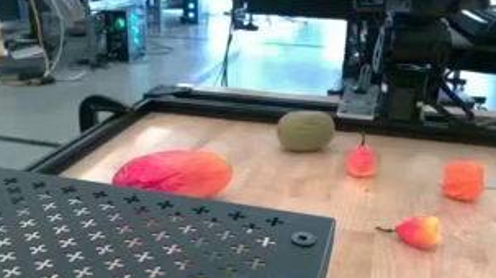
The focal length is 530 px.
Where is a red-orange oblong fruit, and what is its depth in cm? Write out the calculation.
Position in the image: (179, 172)
Opposite edges: (115, 174), (231, 174)
Apparent size = 231 − 115 = 116 px
Real size ≈ 11.5 cm
Distance = focal length × real size ÷ apparent size = 530 × 11.5 ÷ 116 = 52.5 cm
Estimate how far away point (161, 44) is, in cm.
562.2
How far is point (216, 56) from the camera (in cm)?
507.7
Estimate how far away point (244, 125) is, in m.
0.763
